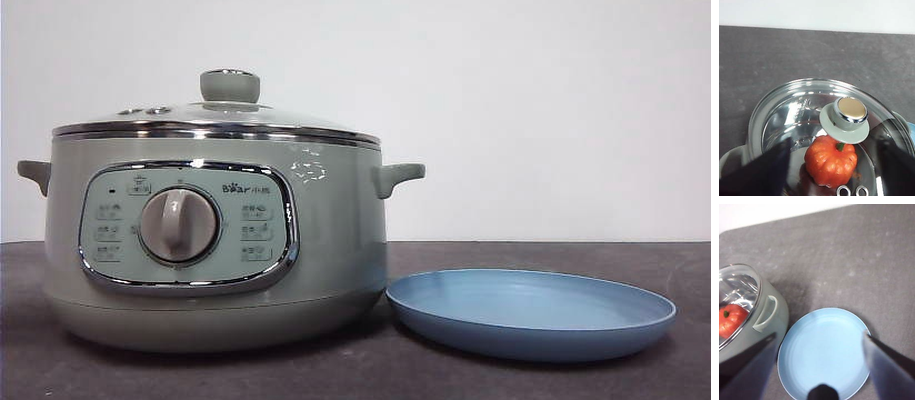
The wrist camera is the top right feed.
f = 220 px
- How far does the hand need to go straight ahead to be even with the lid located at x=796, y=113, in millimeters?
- 226 mm from the fingertips.
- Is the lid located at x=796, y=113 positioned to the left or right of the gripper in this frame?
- Pretty sure it's left.
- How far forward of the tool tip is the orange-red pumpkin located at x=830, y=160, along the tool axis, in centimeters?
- It's 15.5 cm.
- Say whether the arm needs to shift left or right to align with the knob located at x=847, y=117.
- Pretty sure it's right.
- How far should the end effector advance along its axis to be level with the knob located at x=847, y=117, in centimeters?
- That'd be 13.2 cm.
